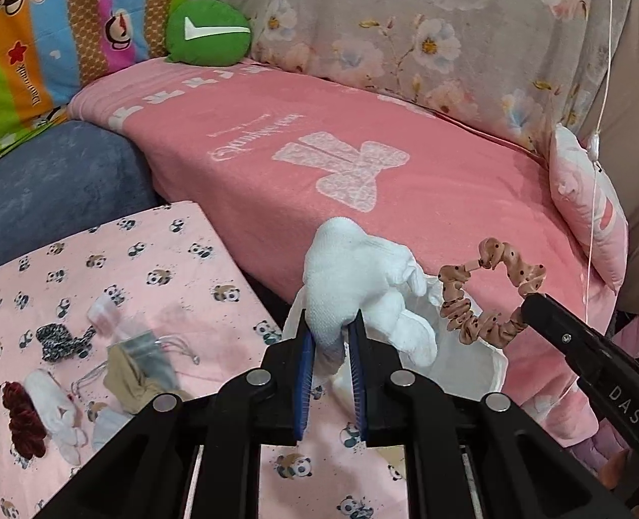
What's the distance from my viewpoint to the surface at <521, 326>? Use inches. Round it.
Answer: 6 inches.
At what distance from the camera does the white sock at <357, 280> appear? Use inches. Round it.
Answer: 4 inches.
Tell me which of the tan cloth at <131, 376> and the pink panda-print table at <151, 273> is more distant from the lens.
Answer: The pink panda-print table.
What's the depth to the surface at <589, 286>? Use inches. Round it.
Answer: 23 inches.
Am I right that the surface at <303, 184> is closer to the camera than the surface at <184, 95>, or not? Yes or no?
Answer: Yes.
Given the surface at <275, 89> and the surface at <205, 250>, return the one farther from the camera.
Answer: The surface at <275, 89>.
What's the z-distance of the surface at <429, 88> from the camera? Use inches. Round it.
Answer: 33 inches.
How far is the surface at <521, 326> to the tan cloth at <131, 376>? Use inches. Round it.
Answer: 12 inches.
